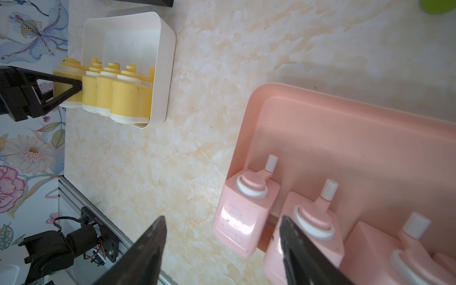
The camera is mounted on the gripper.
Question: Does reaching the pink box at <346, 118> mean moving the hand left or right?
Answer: right

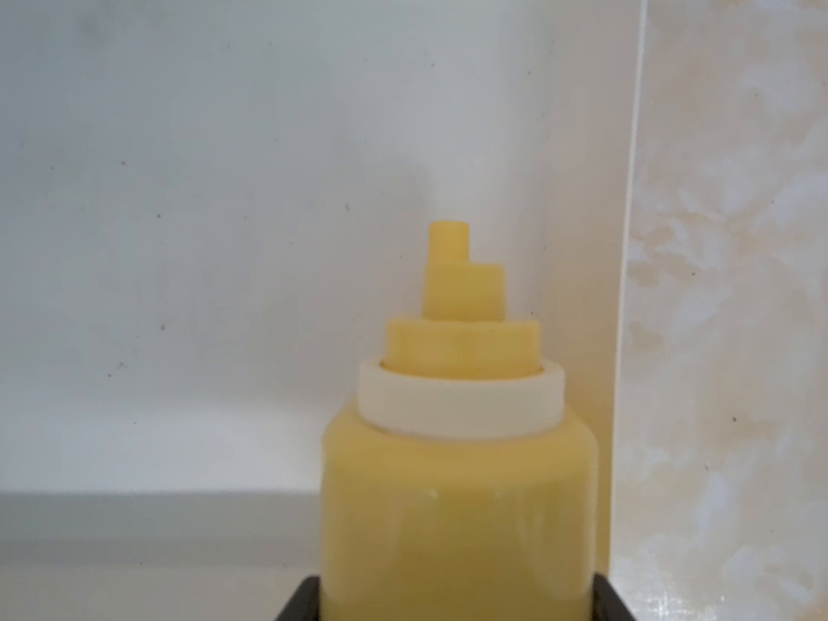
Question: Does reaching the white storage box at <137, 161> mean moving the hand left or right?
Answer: left

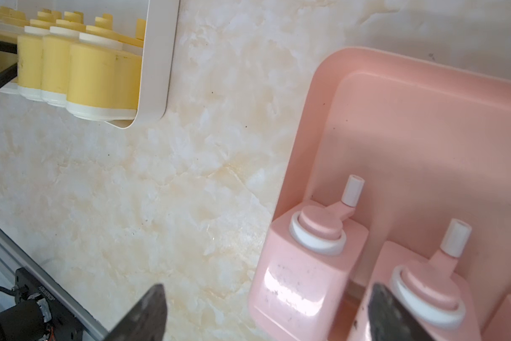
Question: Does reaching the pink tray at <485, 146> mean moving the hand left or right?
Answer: right

